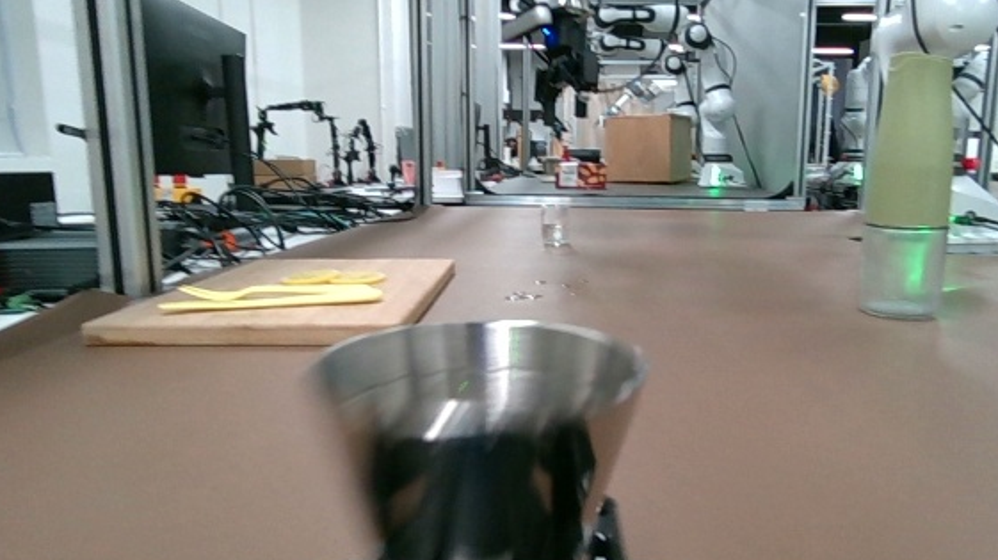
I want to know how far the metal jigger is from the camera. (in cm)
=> Around 10.3 centimeters
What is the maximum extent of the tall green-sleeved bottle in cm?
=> Around 23.3 centimeters
